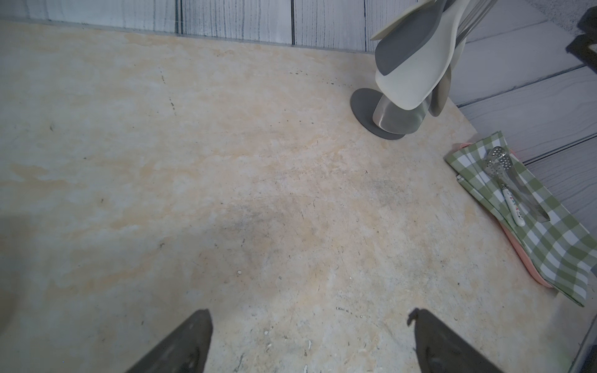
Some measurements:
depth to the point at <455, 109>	57 centimetres
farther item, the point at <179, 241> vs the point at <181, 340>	the point at <179, 241>
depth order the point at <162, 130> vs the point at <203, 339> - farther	the point at <162, 130>
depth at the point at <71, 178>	21 centimetres
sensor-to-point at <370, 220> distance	31 centimetres
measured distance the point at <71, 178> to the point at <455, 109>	77 centimetres
